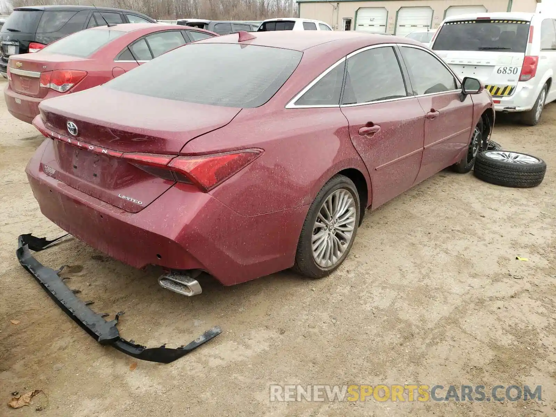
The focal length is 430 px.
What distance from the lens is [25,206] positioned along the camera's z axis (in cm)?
407

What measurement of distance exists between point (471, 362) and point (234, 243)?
142 centimetres

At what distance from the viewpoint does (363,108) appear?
119 inches

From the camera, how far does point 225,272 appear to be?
7.59 feet

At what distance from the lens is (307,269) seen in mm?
2830

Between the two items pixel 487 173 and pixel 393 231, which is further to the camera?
pixel 487 173

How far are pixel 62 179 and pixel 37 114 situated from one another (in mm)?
3341

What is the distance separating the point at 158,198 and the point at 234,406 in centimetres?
105

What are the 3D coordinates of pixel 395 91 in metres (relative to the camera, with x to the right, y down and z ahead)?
(0.93, -0.93, 3.43)

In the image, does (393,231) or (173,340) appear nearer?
(173,340)

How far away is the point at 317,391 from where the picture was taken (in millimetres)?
2123

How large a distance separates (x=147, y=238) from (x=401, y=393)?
147 cm

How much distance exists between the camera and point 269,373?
221cm

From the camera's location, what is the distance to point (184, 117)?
2266 millimetres

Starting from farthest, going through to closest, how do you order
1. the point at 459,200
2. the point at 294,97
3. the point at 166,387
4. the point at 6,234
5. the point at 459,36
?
the point at 459,36 > the point at 459,200 > the point at 6,234 > the point at 294,97 > the point at 166,387

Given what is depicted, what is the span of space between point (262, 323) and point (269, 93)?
1.36m

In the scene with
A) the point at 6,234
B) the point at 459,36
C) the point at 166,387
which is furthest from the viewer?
the point at 459,36

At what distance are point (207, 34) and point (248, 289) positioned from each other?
5.64 meters

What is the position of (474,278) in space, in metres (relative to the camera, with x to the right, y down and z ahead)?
(1.40, 0.50, 3.07)

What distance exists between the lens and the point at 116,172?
7.35 feet

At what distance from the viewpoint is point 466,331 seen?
254cm

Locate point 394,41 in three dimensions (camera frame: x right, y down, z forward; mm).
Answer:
(966, -1381, 3570)
